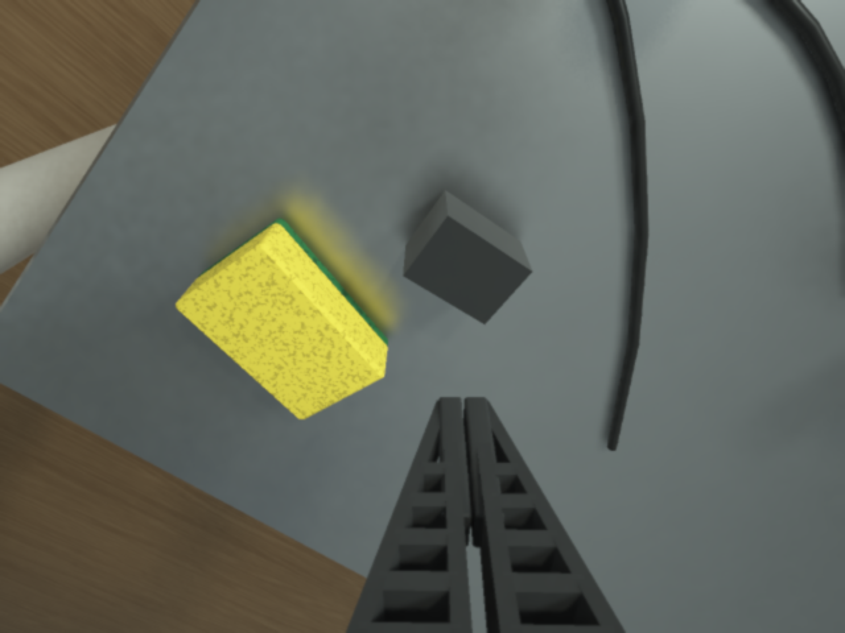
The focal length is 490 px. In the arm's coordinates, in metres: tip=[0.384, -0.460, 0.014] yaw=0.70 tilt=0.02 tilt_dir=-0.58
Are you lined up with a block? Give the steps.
Block: at (465, 259)
Where the gripper would land: (448, 257)
Offset right in the image ~ 0.007 m
Offset up in the image ~ -0.001 m
Image right, in the arm's axes = (cos(yaw), sin(yaw)) = (cos(0.70), sin(0.70)) = (0.765, 0.644)
Image up, in the arm's axes = (-sin(yaw), cos(yaw)) = (-0.644, 0.765)
Move = offset right * image right + offset up * image up = 0.007 * (0.765, 0.644) + (-0.001) * (-0.644, 0.765) = (0.006, 0.004) m
Target = tip + move = (0.384, -0.460) + (0.006, 0.004) = (0.390, -0.456) m
Distance to move = sqrt(0.006**2 + 0.004**2) = 0.007 m
Lined up (within 0.02 m)? 0.007 < 0.02, so yes
